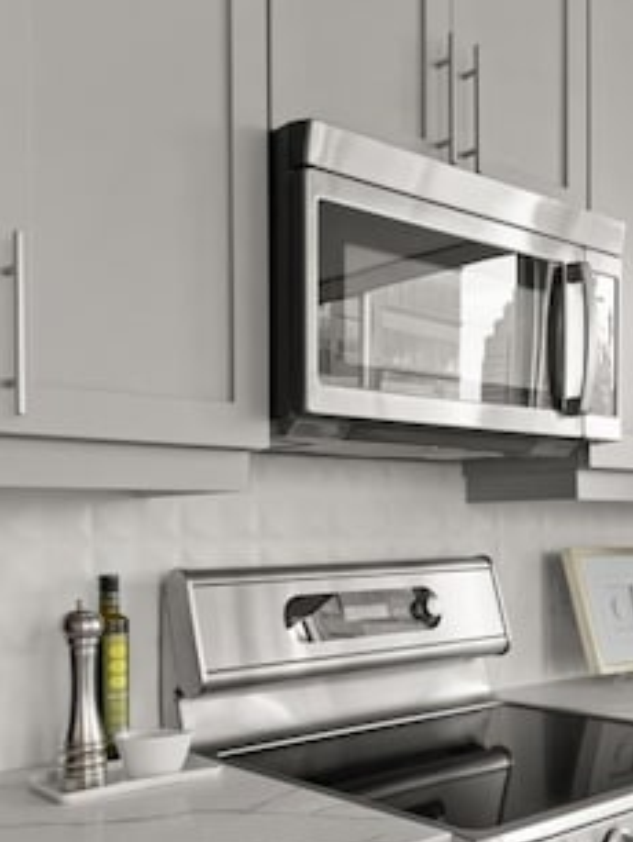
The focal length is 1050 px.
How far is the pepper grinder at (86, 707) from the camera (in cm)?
155.0
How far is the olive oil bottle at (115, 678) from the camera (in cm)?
163.1
